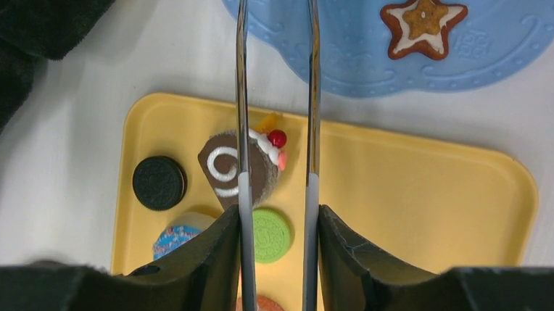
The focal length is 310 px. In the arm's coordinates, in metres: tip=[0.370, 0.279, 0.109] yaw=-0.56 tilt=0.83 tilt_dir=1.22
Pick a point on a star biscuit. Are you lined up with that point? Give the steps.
Star biscuit: pixel (423, 25)
Spot straight below the gripper: (308, 187)
Gap right in the picture ≈ 0.075 m
Gap up in the picture ≈ 0.107 m
Picture right, in the arm's axes = (cos(yaw), sin(yaw)) = (cos(-0.56), sin(-0.56)) = (0.847, -0.531)
Picture up, in the arm's axes = (-sin(yaw), cos(yaw)) = (0.531, 0.847)
Move = gap right * picture right + gap up * picture up = 0.075 * (0.847, -0.531) + 0.107 * (0.531, 0.847) = (0.120, 0.051) m
Target = tip + move = (0.370, 0.279) + (0.120, 0.051) = (0.490, 0.330) m
Length of the move = sqrt(0.120^2 + 0.051^2) = 0.130 m
Lined up (within 0.02 m)? 0.130 >= 0.02, so no
